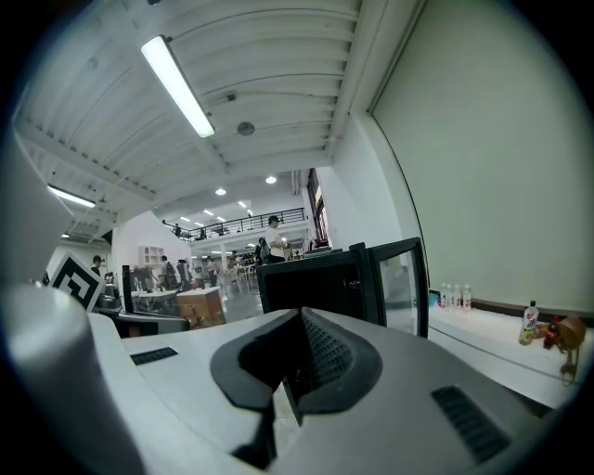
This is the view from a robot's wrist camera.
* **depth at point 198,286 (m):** 2.3
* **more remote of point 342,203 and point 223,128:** point 342,203
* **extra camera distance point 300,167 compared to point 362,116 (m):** 1.2
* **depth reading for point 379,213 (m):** 1.4
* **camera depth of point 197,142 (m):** 1.5
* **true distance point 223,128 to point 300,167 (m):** 1.5
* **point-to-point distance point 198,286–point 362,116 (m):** 3.7
